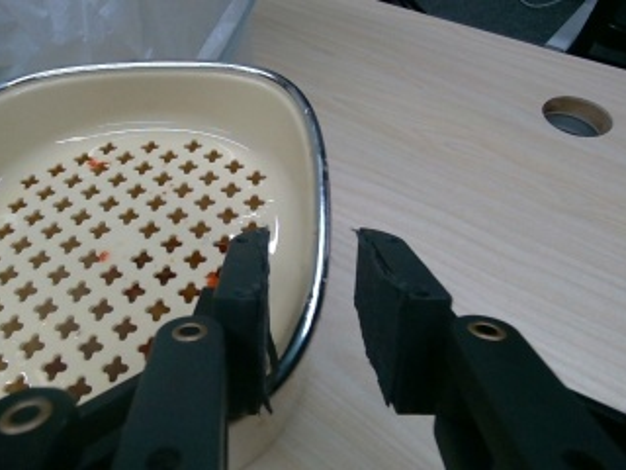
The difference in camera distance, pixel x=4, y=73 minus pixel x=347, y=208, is -0.074 m.
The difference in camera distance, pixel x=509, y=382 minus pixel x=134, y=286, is -0.074 m.
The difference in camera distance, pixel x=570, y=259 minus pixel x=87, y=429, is 0.209 m.
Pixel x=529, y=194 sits 0.299 m from the camera.
